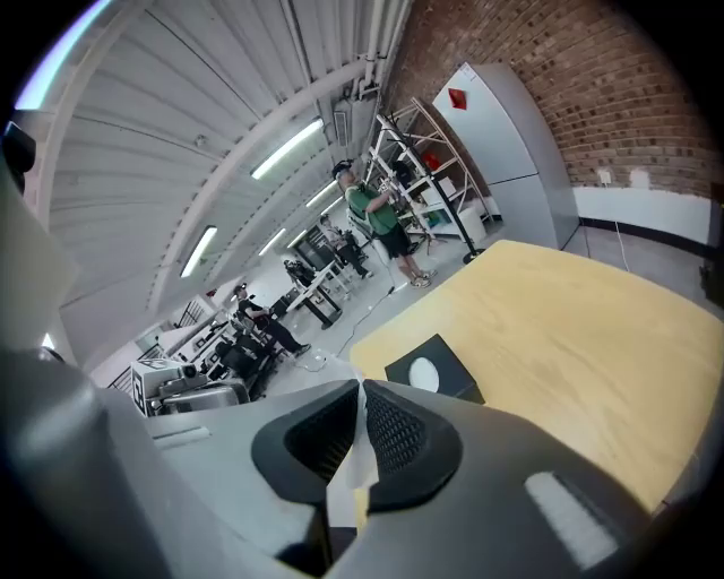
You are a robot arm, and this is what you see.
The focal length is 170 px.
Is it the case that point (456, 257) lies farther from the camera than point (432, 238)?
No.
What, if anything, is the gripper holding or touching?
The gripper appears to have a thin, whitish, translucent piece of material between its black textured fingers.
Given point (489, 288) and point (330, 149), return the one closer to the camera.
Point (489, 288).
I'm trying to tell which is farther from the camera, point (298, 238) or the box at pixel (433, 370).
Point (298, 238).
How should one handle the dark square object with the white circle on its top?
It should be grasped gently by two opposite sides, kept level, and lifted straight up from the table.
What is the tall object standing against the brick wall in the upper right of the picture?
It is a tall, light grey cabinet-like unit with a red item on its front.
